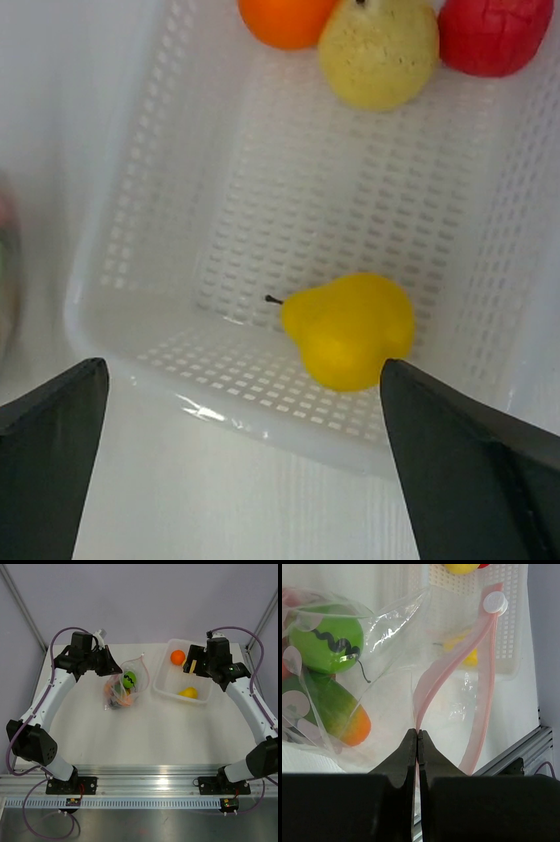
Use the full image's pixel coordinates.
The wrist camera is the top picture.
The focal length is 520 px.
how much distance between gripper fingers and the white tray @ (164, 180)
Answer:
Roughly 0.247 m.
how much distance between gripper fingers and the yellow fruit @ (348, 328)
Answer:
Roughly 0.174 m.
